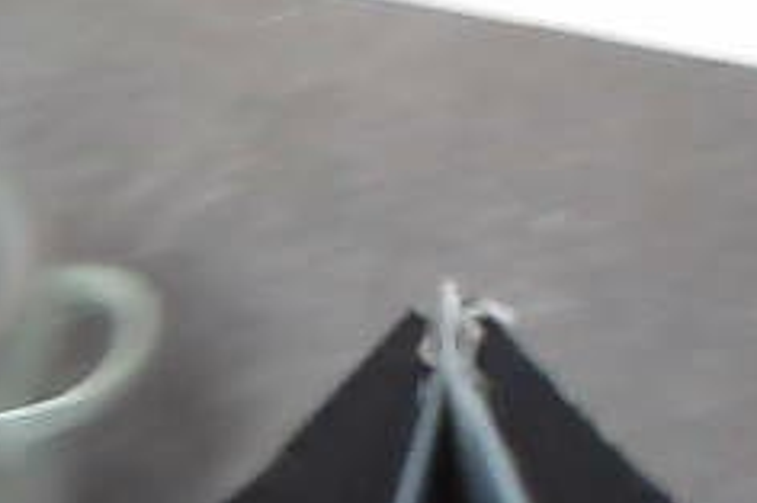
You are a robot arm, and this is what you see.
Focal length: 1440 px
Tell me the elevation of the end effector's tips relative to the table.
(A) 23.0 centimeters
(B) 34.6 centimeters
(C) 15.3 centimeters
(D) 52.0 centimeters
B
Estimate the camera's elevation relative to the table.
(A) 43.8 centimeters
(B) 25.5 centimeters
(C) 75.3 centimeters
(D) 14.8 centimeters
A
